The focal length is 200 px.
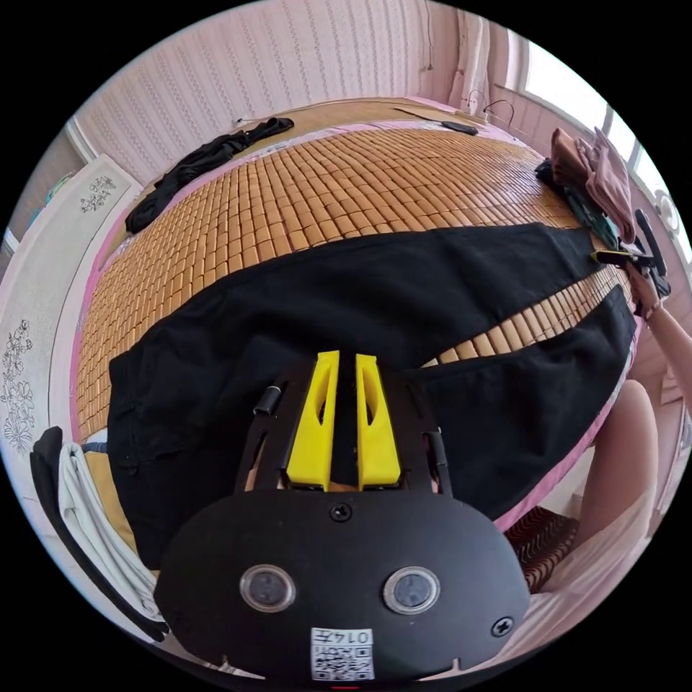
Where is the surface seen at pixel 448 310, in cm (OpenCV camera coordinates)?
(12.1, -5.1, 22.5)

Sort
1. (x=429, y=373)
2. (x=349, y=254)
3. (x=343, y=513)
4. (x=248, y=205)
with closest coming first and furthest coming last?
(x=343, y=513) < (x=429, y=373) < (x=349, y=254) < (x=248, y=205)

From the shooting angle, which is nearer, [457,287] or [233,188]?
[457,287]

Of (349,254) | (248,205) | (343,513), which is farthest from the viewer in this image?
(248,205)

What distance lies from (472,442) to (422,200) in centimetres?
40.0

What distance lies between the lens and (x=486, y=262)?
0.801 ft

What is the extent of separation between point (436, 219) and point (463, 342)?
22.8 cm

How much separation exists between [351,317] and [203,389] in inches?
7.71

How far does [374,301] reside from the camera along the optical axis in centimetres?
23.1

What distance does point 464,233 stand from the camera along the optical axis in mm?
264

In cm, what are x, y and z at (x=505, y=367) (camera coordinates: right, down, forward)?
(18.0, 1.7, 19.2)

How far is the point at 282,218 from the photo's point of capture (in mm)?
309

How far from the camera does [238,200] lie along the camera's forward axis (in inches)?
13.72

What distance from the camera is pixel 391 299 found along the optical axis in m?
0.231

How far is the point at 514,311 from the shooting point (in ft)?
0.728

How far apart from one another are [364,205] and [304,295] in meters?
0.218

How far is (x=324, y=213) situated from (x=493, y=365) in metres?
0.342

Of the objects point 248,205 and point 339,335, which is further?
point 248,205

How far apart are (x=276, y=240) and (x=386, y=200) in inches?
8.29

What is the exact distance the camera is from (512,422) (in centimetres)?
17.8

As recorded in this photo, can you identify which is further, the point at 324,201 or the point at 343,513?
the point at 324,201

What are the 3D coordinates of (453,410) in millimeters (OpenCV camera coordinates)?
(108, 59, 187)

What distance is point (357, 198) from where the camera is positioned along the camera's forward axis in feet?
1.016
